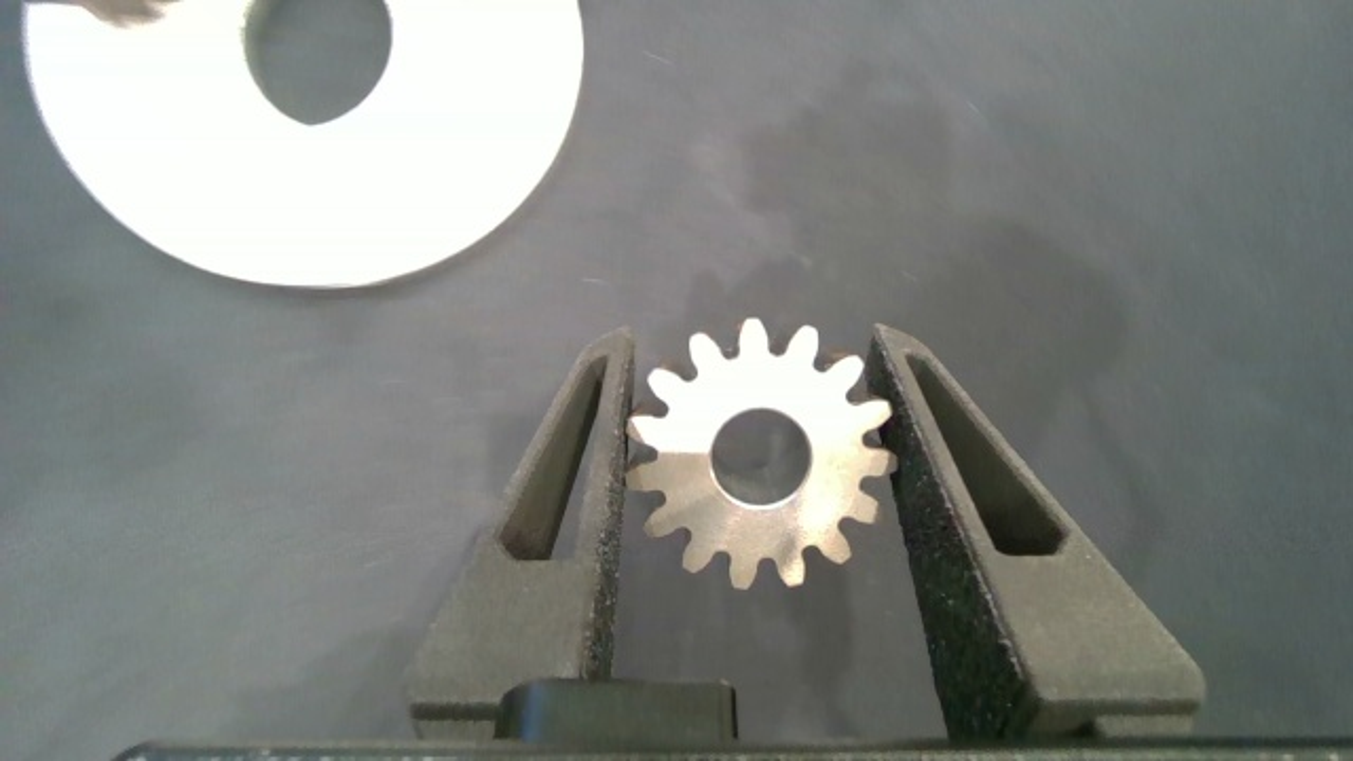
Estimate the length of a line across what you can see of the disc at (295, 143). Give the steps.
True size ≈ 13.6 cm
Opposite edges: (53, 143), (561, 143)
Apparent size = 561 − 53 = 508 px
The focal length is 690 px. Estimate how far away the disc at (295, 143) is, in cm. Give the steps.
Depth = focal length × true size / apparent size = 690 × 13.6 / 508 = 18.5 cm
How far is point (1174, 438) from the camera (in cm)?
21.1
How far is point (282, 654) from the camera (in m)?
0.192
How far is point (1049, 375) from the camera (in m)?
0.209
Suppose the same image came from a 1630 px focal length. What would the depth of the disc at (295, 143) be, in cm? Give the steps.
Depth = focal length × true size / apparent size = 1630 × 13.6 / 508 = 43.6 cm
